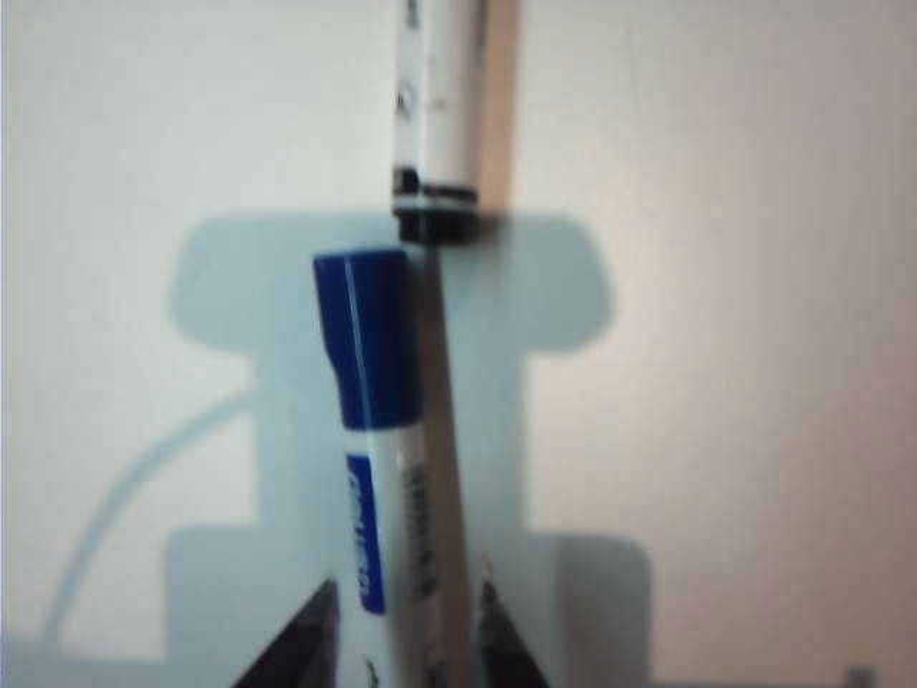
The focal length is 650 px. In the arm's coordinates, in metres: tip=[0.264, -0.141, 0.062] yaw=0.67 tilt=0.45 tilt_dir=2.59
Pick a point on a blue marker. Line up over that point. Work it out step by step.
Blue marker: pixel (378, 475)
Spot straight below the gripper: (444, 537)
Gap right in the image ≈ -0.011 m
Gap up in the image ≈ 0.014 m
Image right, in the arm's axes = (cos(yaw), sin(yaw)) = (cos(0.67), sin(0.67)) = (0.784, 0.621)
Image up, in the arm's axes = (-sin(yaw), cos(yaw)) = (-0.621, 0.784)
Move = gap right × image right + gap up × image up = -0.011 × (0.784, 0.621) + 0.014 × (-0.621, 0.784) = (-0.017, 0.004) m
New position = tip + move = (0.264, -0.141) + (-0.017, 0.004) = (0.247, -0.137) m
Length of the move = √((-0.017)² + 0.004²) = 0.017 m
Lined up to begin with (within 0.02 m)? 0.017 < 0.02, so yes
